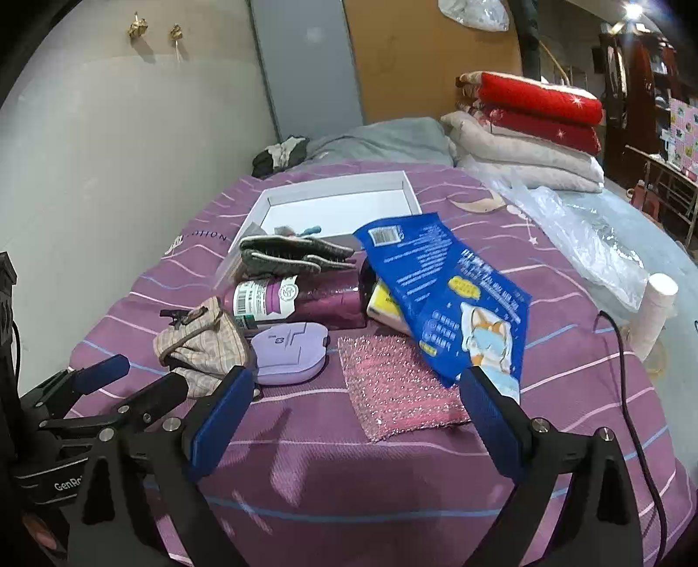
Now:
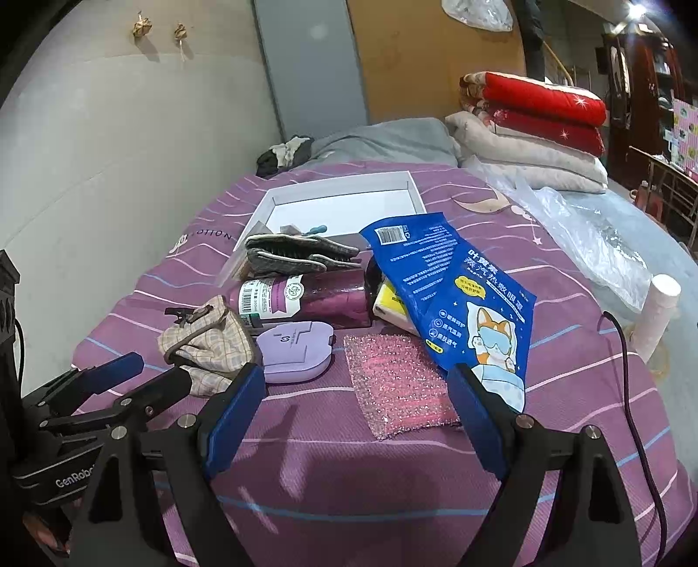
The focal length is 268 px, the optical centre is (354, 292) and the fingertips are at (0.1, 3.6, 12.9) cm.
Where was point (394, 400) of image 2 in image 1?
[387, 402]
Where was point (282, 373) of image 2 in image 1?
[276, 375]
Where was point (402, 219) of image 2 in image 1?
[396, 220]
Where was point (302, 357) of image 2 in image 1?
[296, 359]
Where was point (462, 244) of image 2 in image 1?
[457, 244]
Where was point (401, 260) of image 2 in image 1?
[395, 261]
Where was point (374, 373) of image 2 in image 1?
[367, 375]
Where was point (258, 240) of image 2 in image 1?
[252, 241]
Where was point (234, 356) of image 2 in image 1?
[228, 358]
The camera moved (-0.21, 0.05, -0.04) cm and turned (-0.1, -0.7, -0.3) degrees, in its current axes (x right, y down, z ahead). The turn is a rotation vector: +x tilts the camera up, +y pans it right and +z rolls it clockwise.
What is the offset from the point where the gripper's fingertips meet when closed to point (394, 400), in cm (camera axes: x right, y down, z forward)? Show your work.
Same point in image 1: (387, 402)
Lens distortion: small
With the camera's turn undone = (387, 402) rotated by (0.1, 0.7, 0.3) degrees = (390, 402)
Shift in x = 390 - 394 = -4 px, too small to triangulate
Depth ≈ 13.6 cm
Right of the camera ≈ 2.1 cm
Down from the camera ≈ 5.8 cm
From the fingertips = (right, down, depth) - fingertips = (2.1, 5.8, 13.6) - (0.1, 3.6, 12.9) = (2.0, 2.2, 0.7) cm
Would the fingertips close on that exact spot? no
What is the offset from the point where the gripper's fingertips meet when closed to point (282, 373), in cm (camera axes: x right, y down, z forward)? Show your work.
Same point in image 1: (276, 375)
Lens distortion: small
With the camera's turn undone = (276, 375) rotated by (0.1, 0.7, 0.3) degrees = (279, 374)
Shift in x = 279 - 282 = -3 px, too small to triangulate
Depth ≈ 16.4 cm
Right of the camera ≈ -4.7 cm
Down from the camera ≈ 5.2 cm
From the fingertips = (right, down, depth) - fingertips = (-4.7, 5.2, 16.4) - (0.1, 3.6, 12.9) = (-4.8, 1.6, 3.5) cm
Would the fingertips close on that exact spot? no
